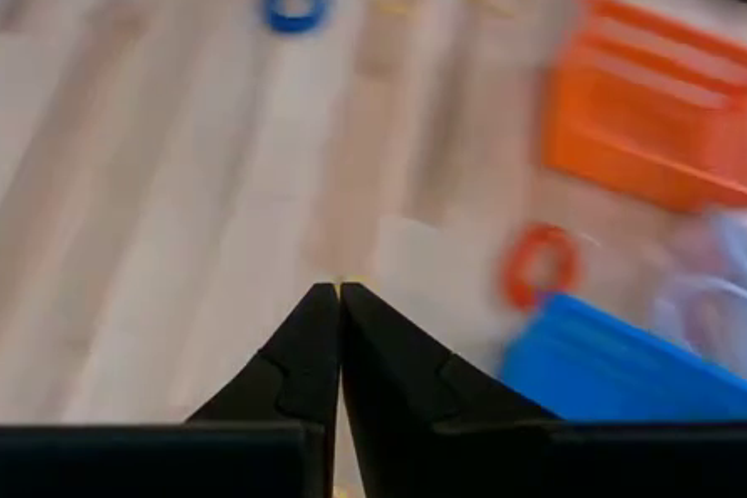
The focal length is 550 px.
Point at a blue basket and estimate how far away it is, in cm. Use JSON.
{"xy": [588, 366], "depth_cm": 30.8}
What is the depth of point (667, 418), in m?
0.315
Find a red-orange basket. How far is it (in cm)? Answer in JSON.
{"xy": [674, 121], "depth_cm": 39.2}
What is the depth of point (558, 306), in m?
0.268
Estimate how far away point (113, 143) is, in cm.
32.4
